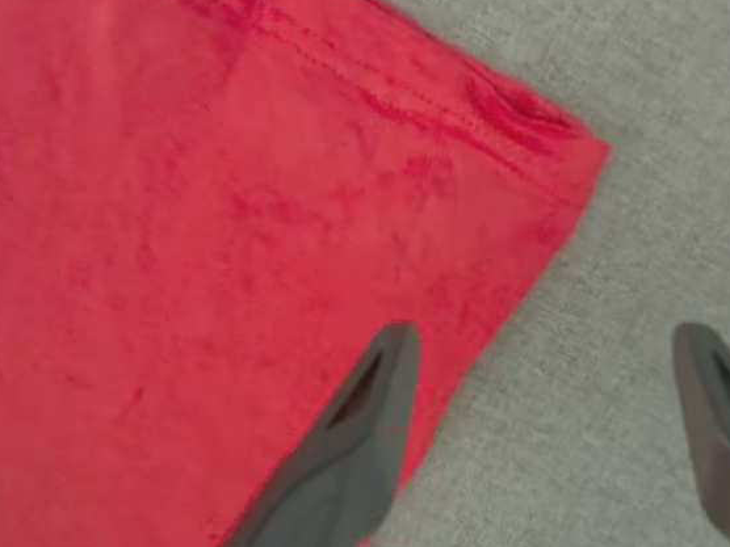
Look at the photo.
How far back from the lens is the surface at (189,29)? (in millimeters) It's roughly 175 mm from the lens.
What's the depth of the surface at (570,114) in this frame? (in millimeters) Close to 162 mm.
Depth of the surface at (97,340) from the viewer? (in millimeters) I'd estimate 183 mm.
